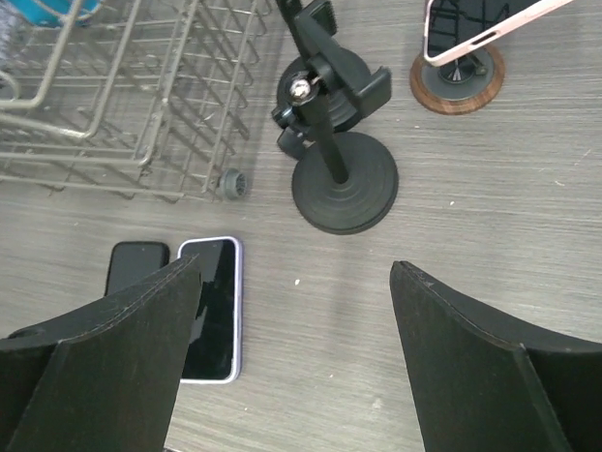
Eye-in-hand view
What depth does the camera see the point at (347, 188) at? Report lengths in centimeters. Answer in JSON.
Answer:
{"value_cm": 38.0}
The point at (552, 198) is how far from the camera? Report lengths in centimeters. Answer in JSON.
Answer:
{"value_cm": 34.4}
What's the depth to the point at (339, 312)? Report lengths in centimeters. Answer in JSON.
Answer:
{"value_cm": 37.1}
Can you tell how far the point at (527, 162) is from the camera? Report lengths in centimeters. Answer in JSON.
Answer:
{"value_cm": 35.7}
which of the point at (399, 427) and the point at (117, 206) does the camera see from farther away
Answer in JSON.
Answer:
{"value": "point at (117, 206)"}
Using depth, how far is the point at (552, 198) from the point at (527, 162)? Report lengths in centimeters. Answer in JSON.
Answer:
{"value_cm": 4.1}
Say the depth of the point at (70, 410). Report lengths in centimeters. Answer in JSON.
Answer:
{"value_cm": 6.8}
